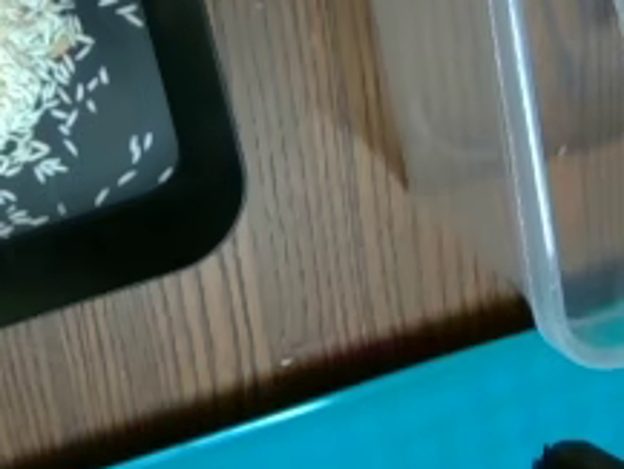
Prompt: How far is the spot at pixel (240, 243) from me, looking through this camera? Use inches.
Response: 12.8 in

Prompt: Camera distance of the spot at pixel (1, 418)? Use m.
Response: 0.317 m

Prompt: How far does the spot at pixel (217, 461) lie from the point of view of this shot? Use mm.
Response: 350 mm

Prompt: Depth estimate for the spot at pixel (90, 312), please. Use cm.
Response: 31.5 cm

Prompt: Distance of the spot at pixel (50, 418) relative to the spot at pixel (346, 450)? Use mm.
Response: 112 mm

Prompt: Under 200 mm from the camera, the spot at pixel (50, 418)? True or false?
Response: false

